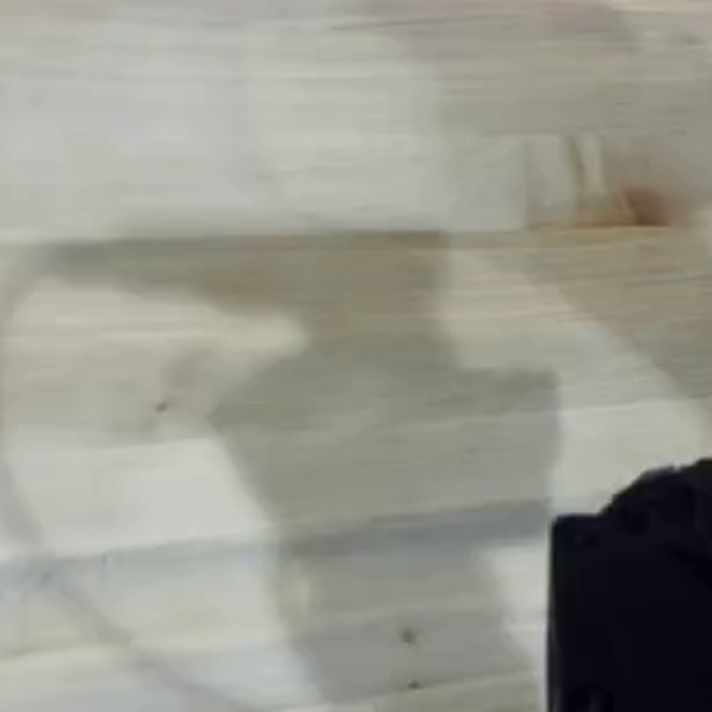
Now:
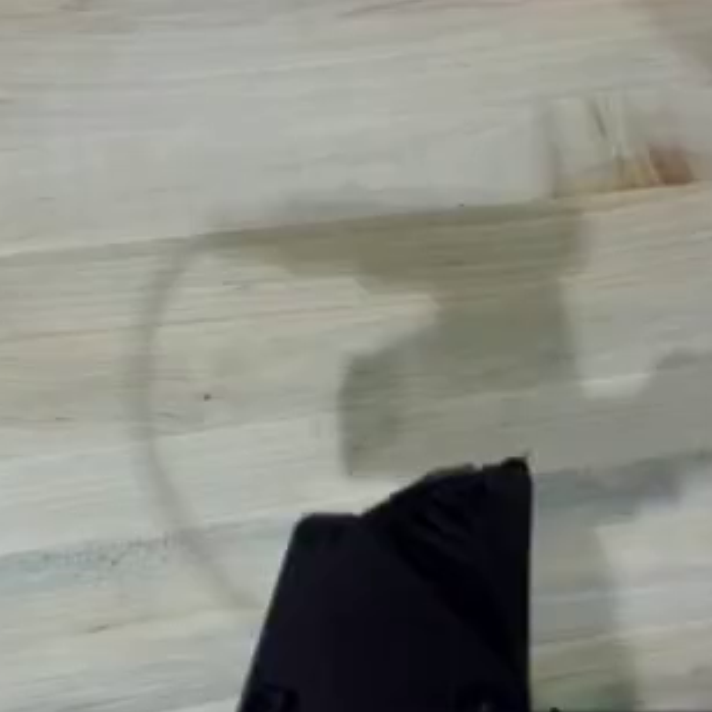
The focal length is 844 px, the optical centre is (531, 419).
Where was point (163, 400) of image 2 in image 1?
[109, 408]
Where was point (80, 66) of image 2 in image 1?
[45, 50]
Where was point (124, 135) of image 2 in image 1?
[88, 127]
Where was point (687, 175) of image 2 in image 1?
[659, 217]
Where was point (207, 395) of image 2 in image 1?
[158, 406]
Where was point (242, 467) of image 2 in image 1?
[191, 484]
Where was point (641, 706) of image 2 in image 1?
out of view
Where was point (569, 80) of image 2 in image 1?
[549, 115]
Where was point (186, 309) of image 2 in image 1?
[142, 314]
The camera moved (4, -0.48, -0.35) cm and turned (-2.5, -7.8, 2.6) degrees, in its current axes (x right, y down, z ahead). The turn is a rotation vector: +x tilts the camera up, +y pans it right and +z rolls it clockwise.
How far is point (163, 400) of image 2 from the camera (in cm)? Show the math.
Match in image 1: (109, 408)
Lens distortion: small
Without the rotation = (109, 408) rotated by (2.5, 7.8, -2.6) degrees = (243, 388)
Parallax in x = 243 - 163 = 80 px
Pixels from centre = 243 - 531 = -288 px
Depth = (focal length × move right - pixels from centre × move ahead) / parallax = (844 × 4 - (-288) × (-0.35)) / 80 = (3376 - 100.8) / 80 = 3275.2 / 80 = 40.9 cm
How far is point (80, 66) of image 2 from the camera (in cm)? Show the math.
Match in image 1: (45, 50)
Lens distortion: small
Without the rotation = (45, 50) rotated by (2.5, 7.8, -2.6) degrees = (164, 51)
Parallax in x = 164 - 80 = 84 px
Pixels from centre = 164 - 531 = -367 px
Depth = (focal length × move right - pixels from centre × move ahead) / parallax = (844 × 4 - (-367) × (-0.35)) / 84 = (3376 - 128.45) / 84 = 3247.55 / 84 = 38.7 cm
